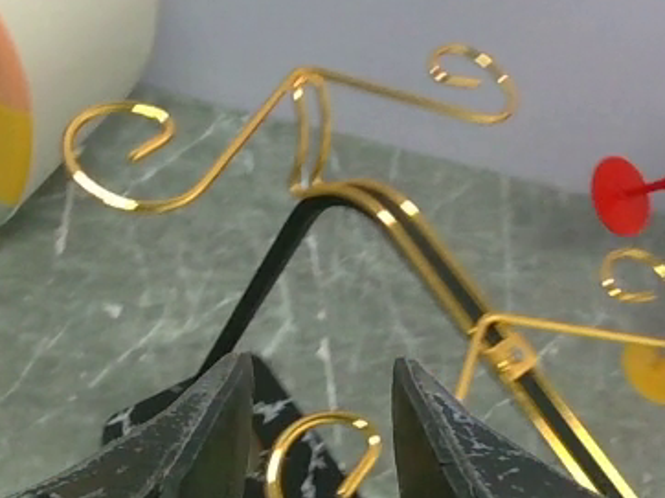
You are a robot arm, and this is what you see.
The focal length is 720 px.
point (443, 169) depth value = 847 millimeters
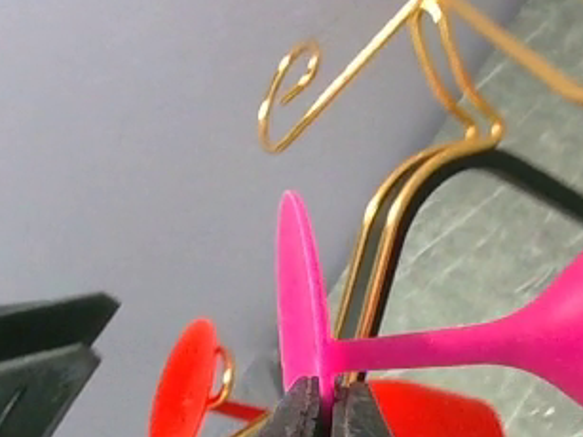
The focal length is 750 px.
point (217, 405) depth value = 327 millimeters
